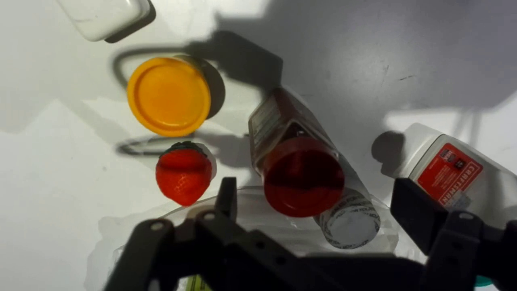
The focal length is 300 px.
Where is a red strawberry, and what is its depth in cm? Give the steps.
Pixel: (183, 166)
Edges: (163, 153), (203, 193)
Span in pixels = sqrt((203 - 163)^2 + (193 - 153)^2) = 57 px
Real span: about 4.5 cm
Distance = focal length * real span / span in pixels = 300 * 4.5 / 57 = 23.7 cm
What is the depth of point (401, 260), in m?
0.095
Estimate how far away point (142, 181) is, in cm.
27.5
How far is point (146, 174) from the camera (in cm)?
27.2
